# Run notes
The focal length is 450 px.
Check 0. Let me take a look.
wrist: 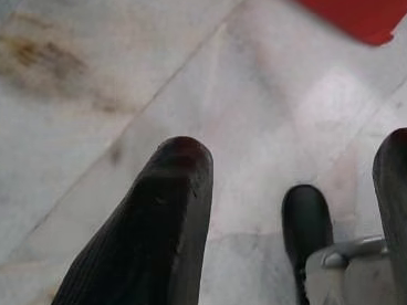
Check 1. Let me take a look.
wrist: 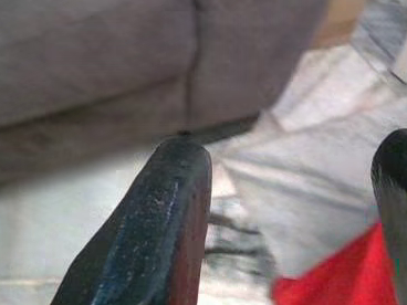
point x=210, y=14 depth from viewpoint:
55.2 centimeters
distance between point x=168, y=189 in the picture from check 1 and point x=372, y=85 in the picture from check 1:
95.9 centimeters
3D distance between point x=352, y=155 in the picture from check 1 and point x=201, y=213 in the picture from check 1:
80.3 centimeters
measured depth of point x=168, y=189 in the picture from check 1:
7.6 centimeters
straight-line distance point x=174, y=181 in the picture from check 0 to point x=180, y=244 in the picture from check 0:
1.4 centimeters
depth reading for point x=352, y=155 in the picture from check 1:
83.6 centimeters
